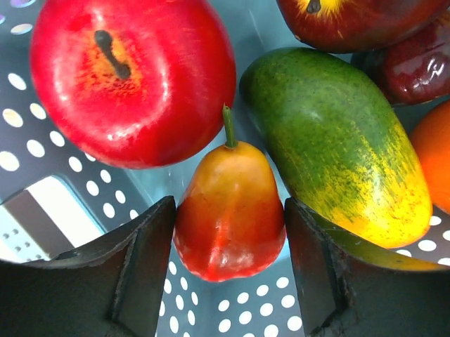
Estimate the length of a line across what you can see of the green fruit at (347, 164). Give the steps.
True span ≈ 11.2 cm
Endpoints: (288, 48), (390, 247)
Apparent span = sqrt((390 - 288)^2 + (247 - 48)^2) = 224 px
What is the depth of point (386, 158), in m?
0.122
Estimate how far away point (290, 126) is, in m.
0.131
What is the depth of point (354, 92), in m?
0.124
